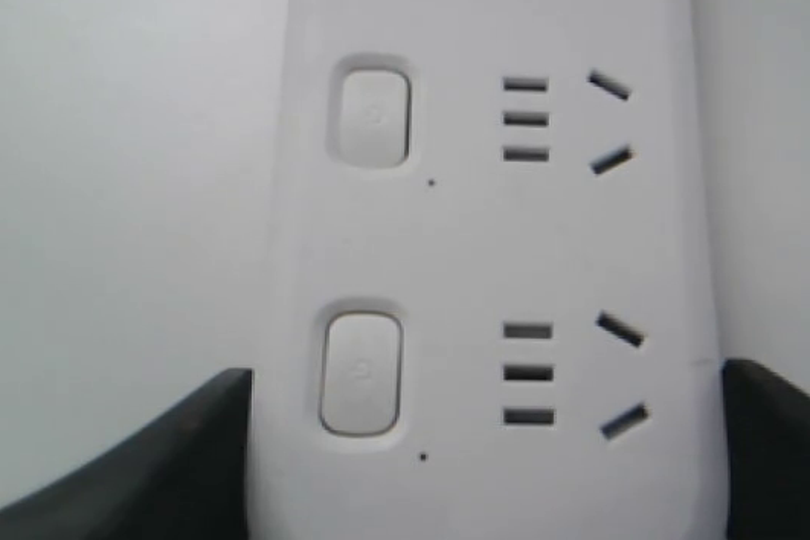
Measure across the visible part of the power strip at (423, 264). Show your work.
Actual size ≈ 6.4 cm
Endpoints: (270, 264), (707, 264)
Size in pixels = 707 − 270 = 437 px
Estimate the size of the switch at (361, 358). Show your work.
Actual size ≈ 1.7 cm
Endpoints: (357, 436), (364, 312)
Size in pixels = √((364 − 357)² + (436 − 312)²) = 124 px
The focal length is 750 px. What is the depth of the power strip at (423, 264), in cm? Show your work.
Distance = focal length × actual size ÷ size in pixels = 750 × 6.4 ÷ 437 = 11.0 cm
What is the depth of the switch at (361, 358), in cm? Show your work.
Distance = focal length × actual size ÷ size in pixels = 750 × 1.7 ÷ 124 = 10.3 cm
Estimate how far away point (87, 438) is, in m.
0.127
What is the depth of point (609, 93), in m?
0.117
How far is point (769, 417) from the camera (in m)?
0.100
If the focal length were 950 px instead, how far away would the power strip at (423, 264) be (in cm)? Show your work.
Distance = focal length × actual size ÷ size in pixels = 950 × 6.4 ÷ 437 = 13.9 cm
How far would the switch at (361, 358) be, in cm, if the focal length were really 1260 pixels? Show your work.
Distance = focal length × actual size ÷ size in pixels = 1260 × 1.7 ÷ 124 = 17.3 cm
